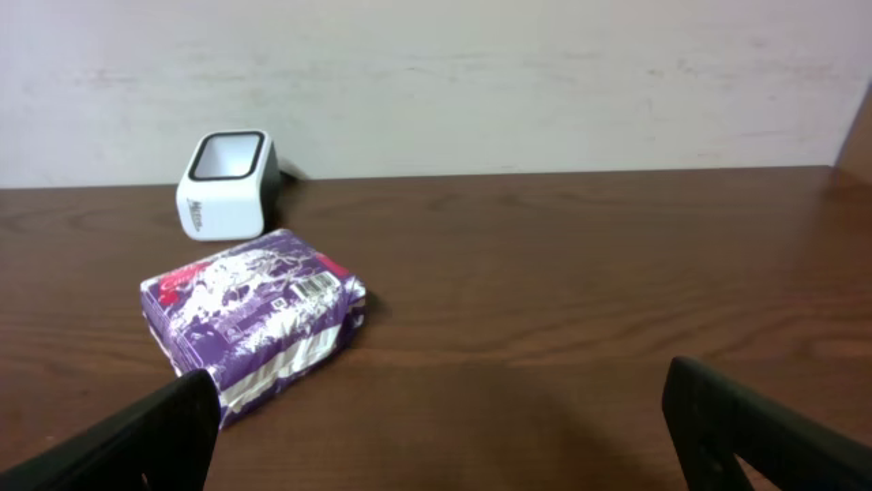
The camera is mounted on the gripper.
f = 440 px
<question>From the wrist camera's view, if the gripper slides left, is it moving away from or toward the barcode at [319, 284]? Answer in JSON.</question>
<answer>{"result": "toward"}</answer>
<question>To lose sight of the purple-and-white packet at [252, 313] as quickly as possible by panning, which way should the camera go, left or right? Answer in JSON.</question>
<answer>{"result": "right"}</answer>
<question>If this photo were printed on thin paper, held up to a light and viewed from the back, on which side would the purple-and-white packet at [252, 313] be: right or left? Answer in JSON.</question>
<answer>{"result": "right"}</answer>
